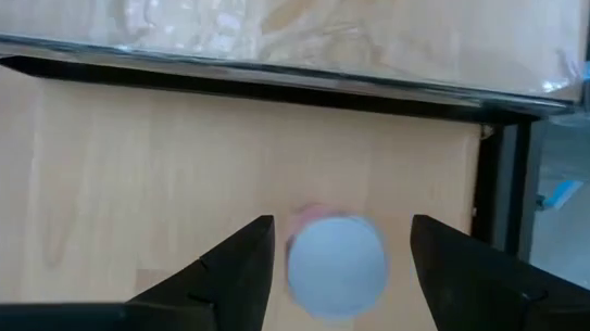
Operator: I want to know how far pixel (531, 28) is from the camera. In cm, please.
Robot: It's 11.1 centimetres away.
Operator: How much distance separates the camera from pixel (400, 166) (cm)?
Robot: The camera is 15.6 centimetres from pixel (400, 166).
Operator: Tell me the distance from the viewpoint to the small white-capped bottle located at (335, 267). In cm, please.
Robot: 8.9 centimetres or so.
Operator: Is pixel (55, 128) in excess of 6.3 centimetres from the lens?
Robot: yep
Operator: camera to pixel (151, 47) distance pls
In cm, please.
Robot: About 10.8 centimetres from the camera.
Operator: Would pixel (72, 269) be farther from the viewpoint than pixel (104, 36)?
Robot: yep
